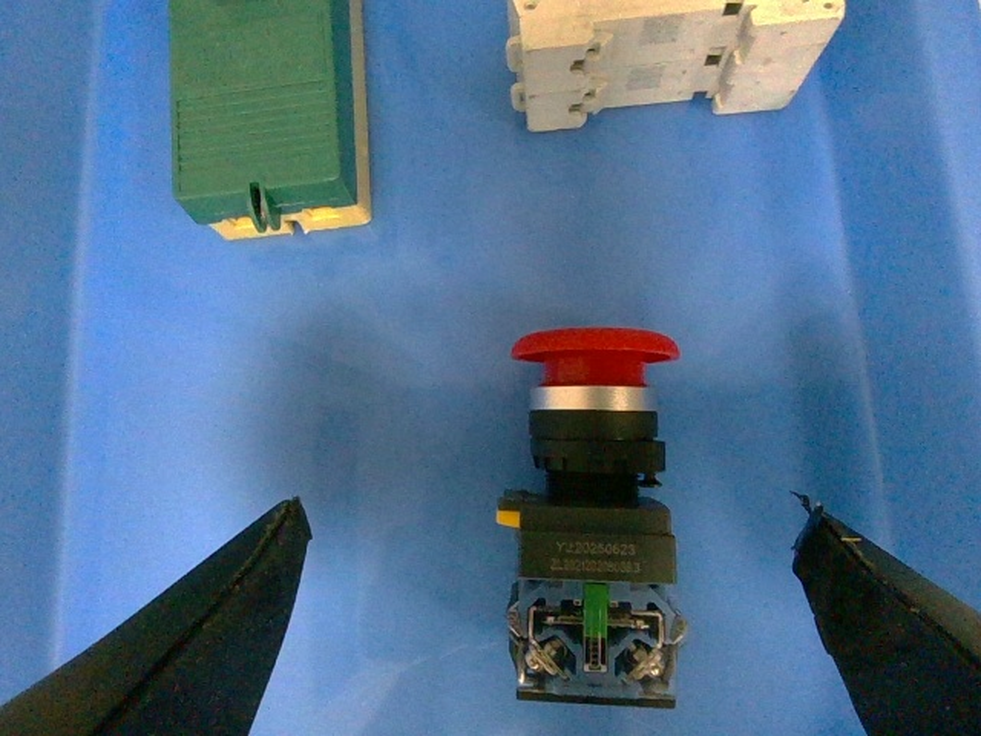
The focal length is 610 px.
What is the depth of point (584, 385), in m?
0.131
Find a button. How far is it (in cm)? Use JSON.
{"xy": [589, 535], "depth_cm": 12.5}
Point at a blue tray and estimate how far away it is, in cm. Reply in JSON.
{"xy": [124, 385], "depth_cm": 17.5}
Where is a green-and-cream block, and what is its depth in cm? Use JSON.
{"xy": [269, 114], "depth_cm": 15.2}
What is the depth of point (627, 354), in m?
0.132
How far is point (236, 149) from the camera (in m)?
0.151
